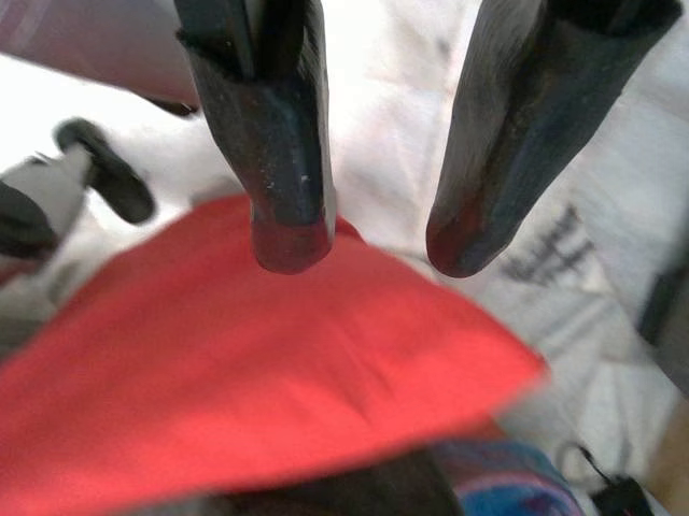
The straight-line distance between point [144, 441] and the red pillow at [248, 376] is 52 mm.
Measured from the camera, the closer of point [399, 383] and point [155, 137] is point [399, 383].
The red pillow at [248, 376] lies at roughly 209 mm from the camera.
